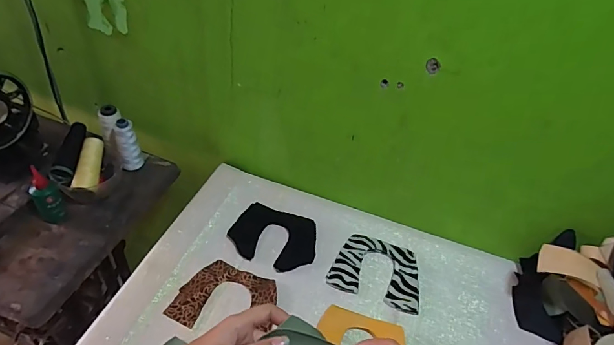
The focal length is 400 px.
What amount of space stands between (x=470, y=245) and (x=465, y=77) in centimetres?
35.8

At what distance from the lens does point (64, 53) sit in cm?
84.8

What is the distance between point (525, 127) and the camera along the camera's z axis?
60.2cm

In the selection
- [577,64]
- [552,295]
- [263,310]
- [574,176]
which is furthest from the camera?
[552,295]

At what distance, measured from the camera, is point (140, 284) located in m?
0.640

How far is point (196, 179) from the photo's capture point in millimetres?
951

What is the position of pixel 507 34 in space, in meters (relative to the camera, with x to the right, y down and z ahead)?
(0.270, -0.186, 0.538)

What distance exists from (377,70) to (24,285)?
2.143ft

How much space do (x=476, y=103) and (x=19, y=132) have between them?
0.790 meters

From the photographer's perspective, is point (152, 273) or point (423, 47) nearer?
point (423, 47)

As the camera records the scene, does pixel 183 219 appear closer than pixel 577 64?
No

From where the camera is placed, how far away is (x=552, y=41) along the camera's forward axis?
1.722ft

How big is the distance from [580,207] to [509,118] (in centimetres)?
20.2

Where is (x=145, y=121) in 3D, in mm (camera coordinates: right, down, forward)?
(-364, -114, 897)

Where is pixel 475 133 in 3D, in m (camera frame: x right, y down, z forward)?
(0.269, -0.062, 0.637)

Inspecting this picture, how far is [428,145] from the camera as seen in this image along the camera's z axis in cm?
67.8

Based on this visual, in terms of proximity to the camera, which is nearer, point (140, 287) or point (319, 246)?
point (140, 287)

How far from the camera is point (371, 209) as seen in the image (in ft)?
2.690

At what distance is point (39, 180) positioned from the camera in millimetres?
679

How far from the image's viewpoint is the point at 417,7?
1.826ft

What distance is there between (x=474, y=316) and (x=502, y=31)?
17.91 inches

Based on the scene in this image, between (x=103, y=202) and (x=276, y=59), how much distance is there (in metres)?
0.424

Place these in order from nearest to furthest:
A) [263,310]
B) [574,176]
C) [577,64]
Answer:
1. [263,310]
2. [577,64]
3. [574,176]
